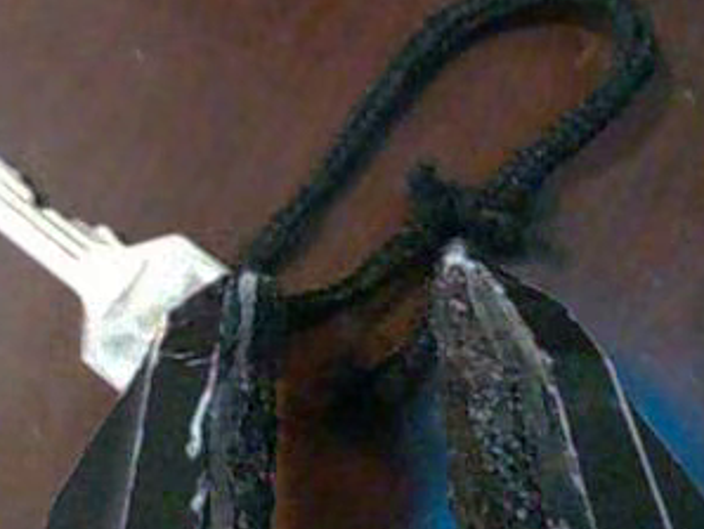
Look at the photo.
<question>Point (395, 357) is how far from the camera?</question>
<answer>13 centimeters</answer>
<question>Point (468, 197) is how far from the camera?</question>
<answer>14 centimeters</answer>
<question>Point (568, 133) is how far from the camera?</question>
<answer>14 centimeters</answer>
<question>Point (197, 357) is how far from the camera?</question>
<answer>9 centimeters</answer>
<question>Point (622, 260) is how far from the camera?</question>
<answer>14 centimeters</answer>
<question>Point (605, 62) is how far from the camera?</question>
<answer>14 centimeters</answer>
